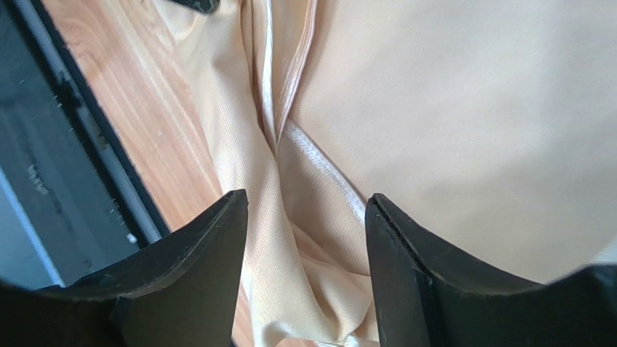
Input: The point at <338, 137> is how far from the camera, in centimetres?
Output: 20.0 cm or so.
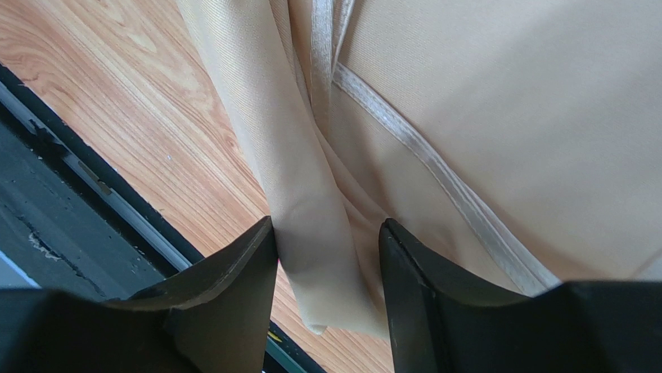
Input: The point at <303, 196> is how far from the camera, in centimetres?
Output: 13.1 cm or so.
